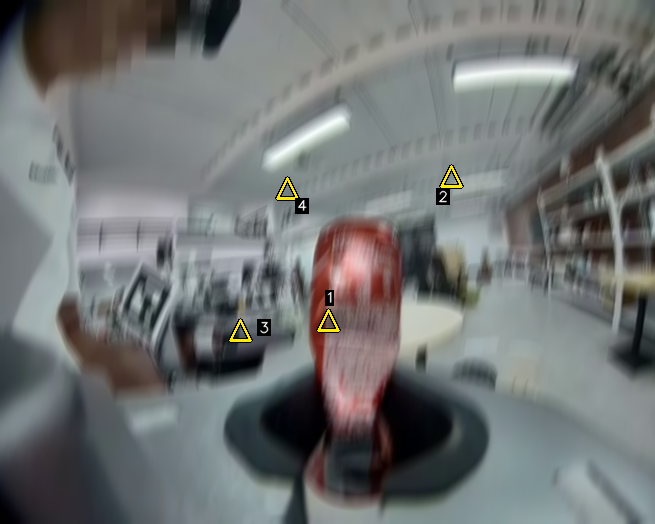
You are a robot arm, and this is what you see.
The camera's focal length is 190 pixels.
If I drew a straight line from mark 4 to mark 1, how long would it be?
3.94 m.

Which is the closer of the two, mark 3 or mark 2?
Mark 3.

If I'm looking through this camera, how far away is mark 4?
3.64 m.

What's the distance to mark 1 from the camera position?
0.09 m.

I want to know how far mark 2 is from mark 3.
4.84 m.

